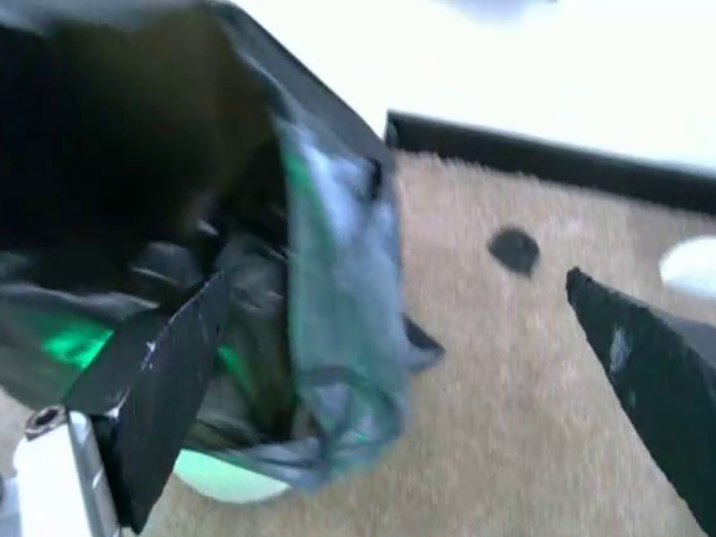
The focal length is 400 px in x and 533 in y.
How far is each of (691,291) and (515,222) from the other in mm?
218

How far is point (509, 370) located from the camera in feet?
1.50

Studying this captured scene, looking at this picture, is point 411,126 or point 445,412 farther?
point 411,126

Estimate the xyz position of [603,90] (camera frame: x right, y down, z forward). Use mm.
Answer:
(298, -161, 487)

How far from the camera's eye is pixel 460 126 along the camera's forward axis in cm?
55.6

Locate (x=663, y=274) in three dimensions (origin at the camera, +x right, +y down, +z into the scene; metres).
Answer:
(0.397, 0.006, 0.519)

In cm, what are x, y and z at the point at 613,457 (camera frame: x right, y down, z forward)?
(26.3, 14.6, 40.8)

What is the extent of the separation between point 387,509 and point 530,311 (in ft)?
0.84

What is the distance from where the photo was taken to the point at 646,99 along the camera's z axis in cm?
47.9

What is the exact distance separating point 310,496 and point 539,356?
0.931 ft

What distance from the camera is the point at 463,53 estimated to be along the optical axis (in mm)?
503

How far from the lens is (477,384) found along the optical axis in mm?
449

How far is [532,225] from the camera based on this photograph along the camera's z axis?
1.863 ft

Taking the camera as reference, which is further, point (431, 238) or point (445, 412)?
point (431, 238)

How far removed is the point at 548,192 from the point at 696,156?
172mm

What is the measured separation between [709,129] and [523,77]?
0.728 feet

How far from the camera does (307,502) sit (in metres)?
0.39

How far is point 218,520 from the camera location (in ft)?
1.23

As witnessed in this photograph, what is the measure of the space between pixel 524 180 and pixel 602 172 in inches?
4.12

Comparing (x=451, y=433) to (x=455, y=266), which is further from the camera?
(x=455, y=266)

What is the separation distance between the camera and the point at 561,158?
547mm
